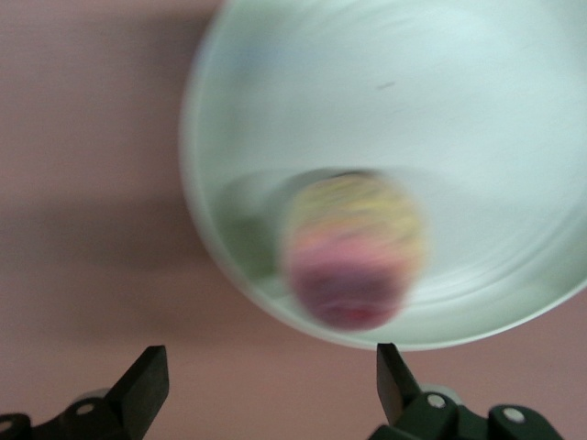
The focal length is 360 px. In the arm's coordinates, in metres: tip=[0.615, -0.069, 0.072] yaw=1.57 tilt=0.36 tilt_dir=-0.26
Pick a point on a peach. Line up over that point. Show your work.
Peach: at (353, 252)
Spot straight below the gripper: (286, 274)
Error right in the picture ≈ 0.036 m
Error up in the picture ≈ 0.041 m
Picture right, in the arm's axes = (cos(yaw), sin(yaw)) = (cos(1.57), sin(1.57)) = (0.001, 1.000)
Picture up, in the arm's axes = (-sin(yaw), cos(yaw)) = (-1.000, 0.001)
Move = error right · picture right + error up · picture up = 0.036 · (0.001, 1.000) + 0.041 · (-1.000, 0.001) = (-0.041, 0.036) m
Target = tip + move = (0.615, -0.069) + (-0.041, 0.036) = (0.574, -0.033) m
Distance to move = √((-0.041)² + 0.036²) = 0.055 m
Already lined up (within 0.02 m)? 0.055 ≥ 0.02, so no
